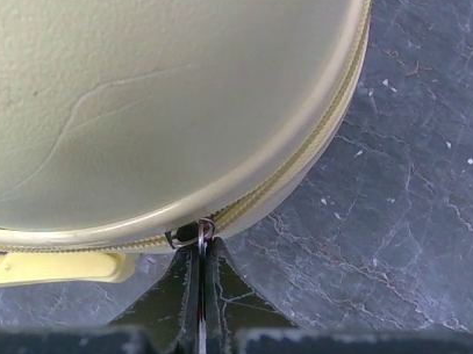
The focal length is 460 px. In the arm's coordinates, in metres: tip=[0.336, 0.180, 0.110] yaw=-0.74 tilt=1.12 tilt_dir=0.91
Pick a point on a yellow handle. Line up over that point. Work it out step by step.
Yellow handle: at (14, 268)
Spot straight below the gripper: (203, 243)
Offset right in the image ~ -0.081 m
Offset up in the image ~ -0.006 m
Image right, in the arm's axes = (cos(yaw), sin(yaw)) = (cos(-0.74), sin(-0.74)) = (0.738, -0.674)
Image up, in the arm's axes = (-sin(yaw), cos(yaw)) = (0.674, 0.738)
Move = offset right * image right + offset up * image up = -0.081 * (0.738, -0.674) + (-0.006) * (0.674, 0.738) = (-0.064, 0.050) m
Goal = tip + move = (0.336, 0.180) + (-0.064, 0.050) = (0.272, 0.230) m
Distance to move = sqrt((-0.064)**2 + 0.050**2) = 0.081 m
Lined up already (within 0.02 m)? 0.081 >= 0.02, so no
